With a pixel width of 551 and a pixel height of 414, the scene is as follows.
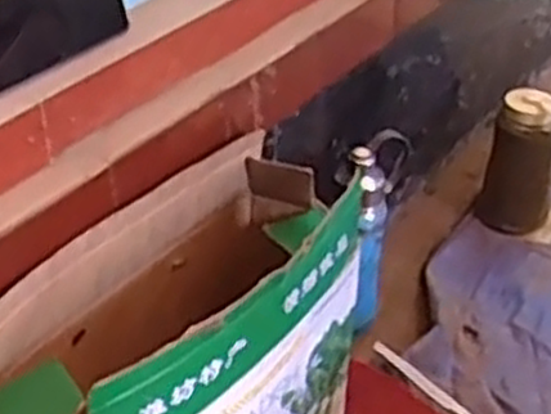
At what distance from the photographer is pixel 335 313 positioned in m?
0.91

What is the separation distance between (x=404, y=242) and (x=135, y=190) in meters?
0.61

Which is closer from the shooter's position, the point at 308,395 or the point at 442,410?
the point at 308,395

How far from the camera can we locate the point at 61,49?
778 millimetres

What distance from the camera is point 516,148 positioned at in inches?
50.38

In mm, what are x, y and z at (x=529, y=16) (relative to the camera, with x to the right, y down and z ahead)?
(455, -344, 1777)

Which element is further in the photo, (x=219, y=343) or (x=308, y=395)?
(x=308, y=395)

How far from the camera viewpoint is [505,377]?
1.15 metres

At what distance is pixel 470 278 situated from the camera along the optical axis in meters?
1.25

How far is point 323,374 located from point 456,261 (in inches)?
14.90

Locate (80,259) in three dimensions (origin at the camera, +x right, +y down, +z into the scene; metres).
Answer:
(-0.159, 0.043, 0.791)

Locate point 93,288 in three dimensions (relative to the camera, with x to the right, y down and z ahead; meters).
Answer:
(-0.155, 0.070, 0.825)

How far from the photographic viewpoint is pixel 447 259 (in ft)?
4.17

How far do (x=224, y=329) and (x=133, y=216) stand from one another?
0.525ft

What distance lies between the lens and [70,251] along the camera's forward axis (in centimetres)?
77.8

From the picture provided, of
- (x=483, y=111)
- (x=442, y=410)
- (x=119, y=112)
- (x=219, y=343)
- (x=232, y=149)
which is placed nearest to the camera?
(x=219, y=343)

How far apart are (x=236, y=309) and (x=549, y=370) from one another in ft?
1.81

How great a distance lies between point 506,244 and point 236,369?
2.065 ft

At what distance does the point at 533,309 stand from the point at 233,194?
0.49 m

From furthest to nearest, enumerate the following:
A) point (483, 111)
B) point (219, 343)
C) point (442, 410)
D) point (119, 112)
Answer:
1. point (483, 111)
2. point (442, 410)
3. point (119, 112)
4. point (219, 343)

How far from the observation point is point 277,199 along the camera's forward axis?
3.165 ft

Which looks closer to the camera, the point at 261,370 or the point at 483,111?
the point at 261,370

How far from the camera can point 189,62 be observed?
867 millimetres
